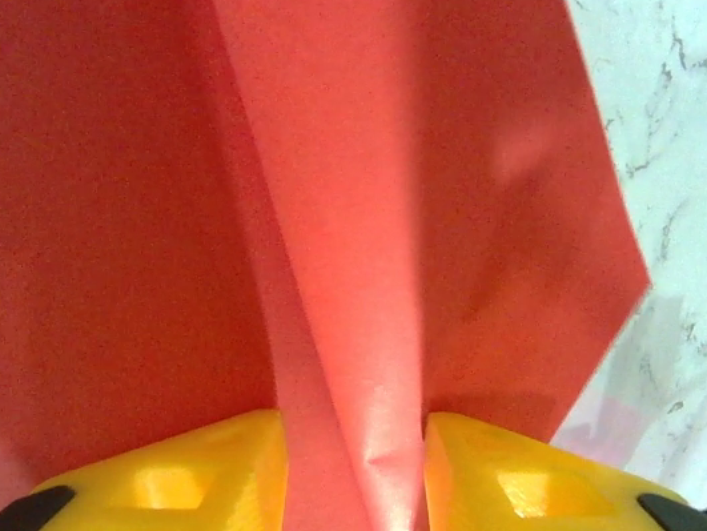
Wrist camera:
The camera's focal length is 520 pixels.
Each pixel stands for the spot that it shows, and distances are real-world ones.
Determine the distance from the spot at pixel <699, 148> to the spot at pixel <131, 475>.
Approximately 17.0 cm.
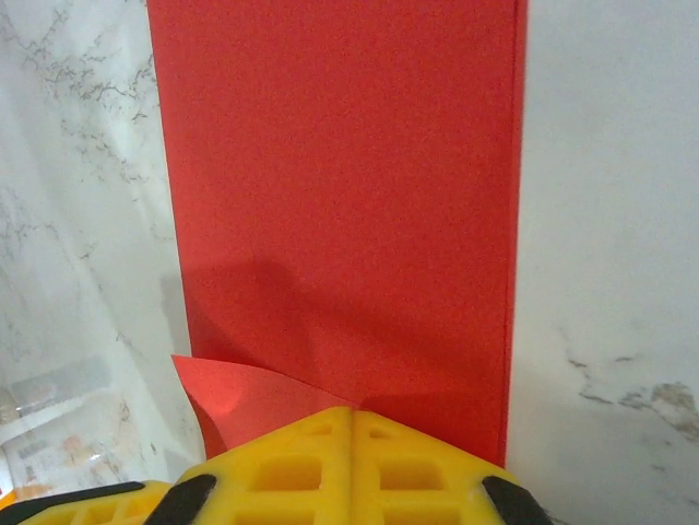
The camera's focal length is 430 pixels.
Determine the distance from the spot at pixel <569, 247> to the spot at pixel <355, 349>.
Approximately 4.7 cm.
